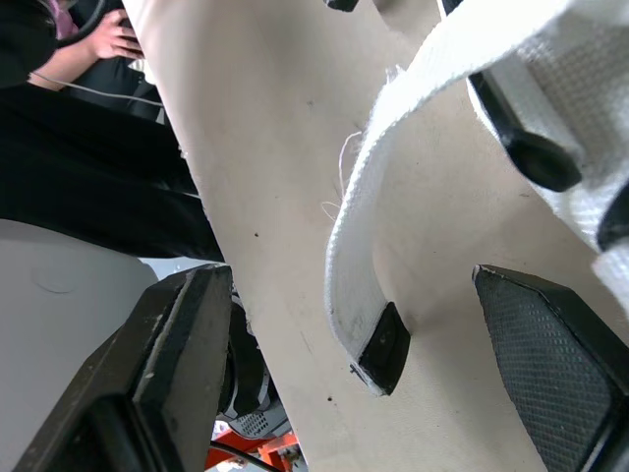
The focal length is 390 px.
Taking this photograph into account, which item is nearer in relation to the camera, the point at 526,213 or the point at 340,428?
the point at 526,213

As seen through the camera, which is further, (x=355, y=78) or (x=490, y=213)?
(x=355, y=78)

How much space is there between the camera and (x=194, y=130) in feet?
0.696

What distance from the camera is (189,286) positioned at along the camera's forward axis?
7.6cm

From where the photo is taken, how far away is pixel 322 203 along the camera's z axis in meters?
0.144

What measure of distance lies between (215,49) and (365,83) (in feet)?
0.344

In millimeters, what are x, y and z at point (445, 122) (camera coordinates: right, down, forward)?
(38, -33, 110)

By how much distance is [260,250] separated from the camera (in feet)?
0.554

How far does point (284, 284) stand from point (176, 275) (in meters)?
0.077

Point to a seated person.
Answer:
[69,167]

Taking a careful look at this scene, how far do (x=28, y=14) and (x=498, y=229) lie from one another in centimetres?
20.2

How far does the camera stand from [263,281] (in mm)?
167

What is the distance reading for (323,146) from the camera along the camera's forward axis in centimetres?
14.5

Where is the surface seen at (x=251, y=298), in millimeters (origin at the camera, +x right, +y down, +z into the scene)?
(-29, 27, 173)

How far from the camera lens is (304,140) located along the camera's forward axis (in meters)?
0.152

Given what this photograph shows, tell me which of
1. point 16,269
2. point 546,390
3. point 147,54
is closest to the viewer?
point 546,390

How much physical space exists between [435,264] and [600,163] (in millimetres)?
56

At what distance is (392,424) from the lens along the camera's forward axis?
0.393 ft
